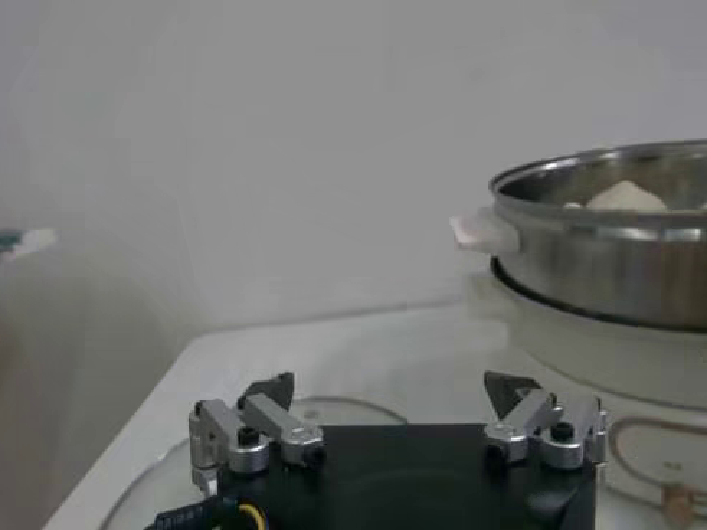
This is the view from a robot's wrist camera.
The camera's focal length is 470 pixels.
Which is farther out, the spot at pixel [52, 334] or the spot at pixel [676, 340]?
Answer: The spot at pixel [52, 334]
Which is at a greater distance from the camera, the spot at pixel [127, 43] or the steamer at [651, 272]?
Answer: The spot at pixel [127, 43]
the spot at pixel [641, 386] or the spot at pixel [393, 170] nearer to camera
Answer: The spot at pixel [641, 386]
